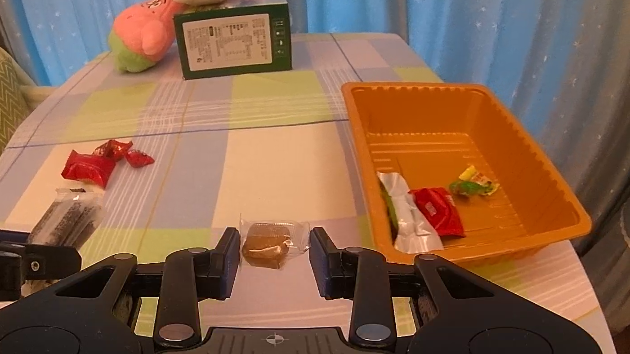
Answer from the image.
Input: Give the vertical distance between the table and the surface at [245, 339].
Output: It's 20 cm up.
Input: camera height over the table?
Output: It's 26 cm up.
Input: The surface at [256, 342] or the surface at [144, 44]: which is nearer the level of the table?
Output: It's the surface at [144, 44].
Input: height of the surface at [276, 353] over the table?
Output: Its height is 20 cm.
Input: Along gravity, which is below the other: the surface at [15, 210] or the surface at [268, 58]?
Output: The surface at [15, 210] is lower.
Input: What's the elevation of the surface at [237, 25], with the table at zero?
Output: Its height is 10 cm.
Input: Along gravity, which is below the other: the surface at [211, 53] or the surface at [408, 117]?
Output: The surface at [408, 117] is lower.
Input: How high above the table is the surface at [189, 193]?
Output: It's 0 cm up.
